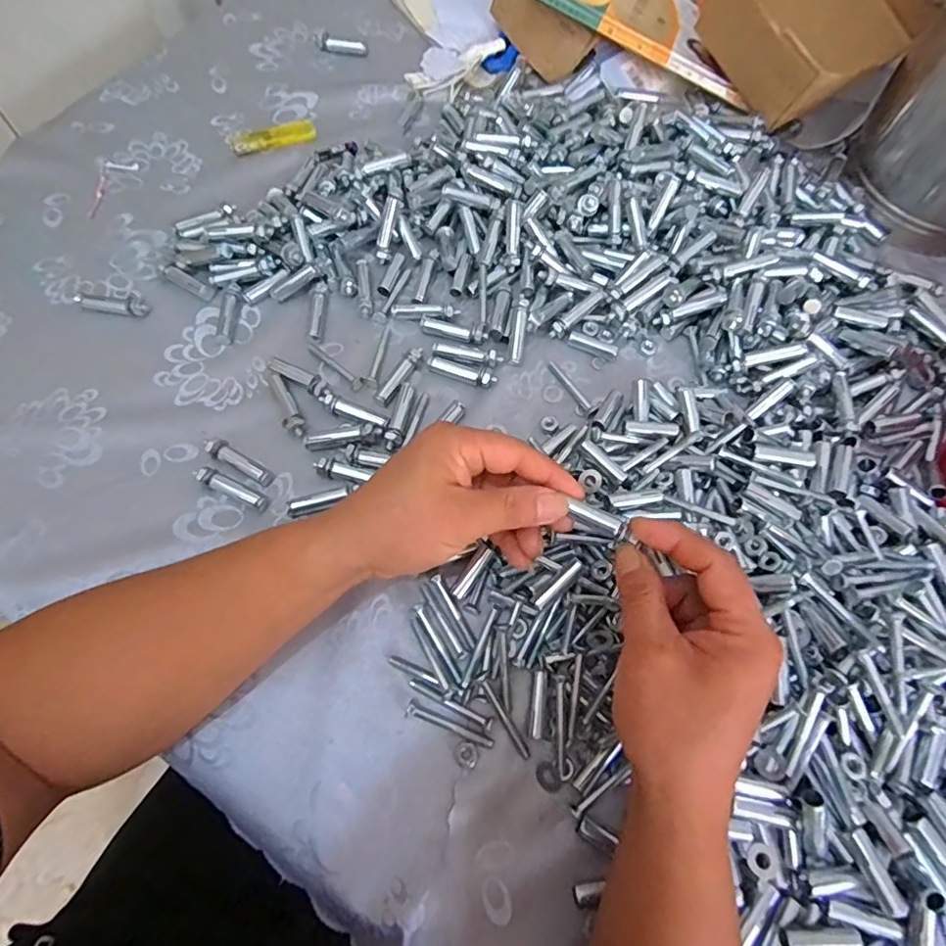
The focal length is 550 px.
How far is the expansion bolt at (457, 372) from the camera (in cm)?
43.0
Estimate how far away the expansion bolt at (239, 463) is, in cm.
39.7
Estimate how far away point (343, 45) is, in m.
0.571
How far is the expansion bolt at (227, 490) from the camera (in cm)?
38.9
